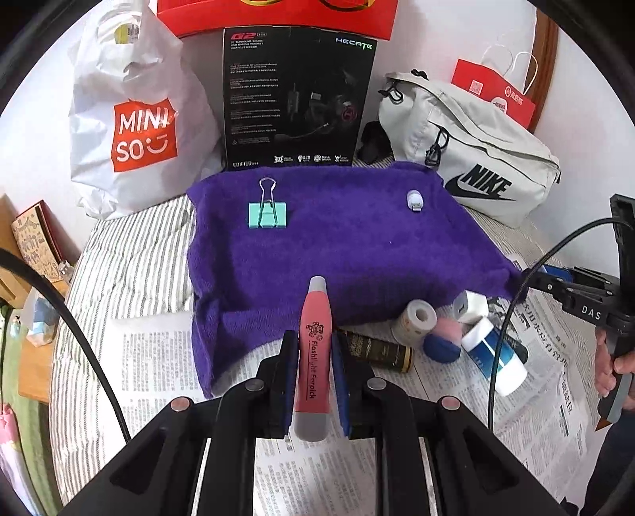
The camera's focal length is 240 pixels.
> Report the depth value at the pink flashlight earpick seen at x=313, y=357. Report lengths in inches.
approx. 4.3 in
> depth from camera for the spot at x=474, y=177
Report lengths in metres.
approx. 0.305 m
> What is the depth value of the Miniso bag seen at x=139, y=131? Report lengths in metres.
approx. 0.180 m
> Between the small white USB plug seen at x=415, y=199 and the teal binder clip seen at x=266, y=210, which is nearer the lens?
the teal binder clip
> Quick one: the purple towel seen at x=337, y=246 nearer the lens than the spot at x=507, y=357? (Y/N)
N
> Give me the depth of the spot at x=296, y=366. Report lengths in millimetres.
approx. 98 mm
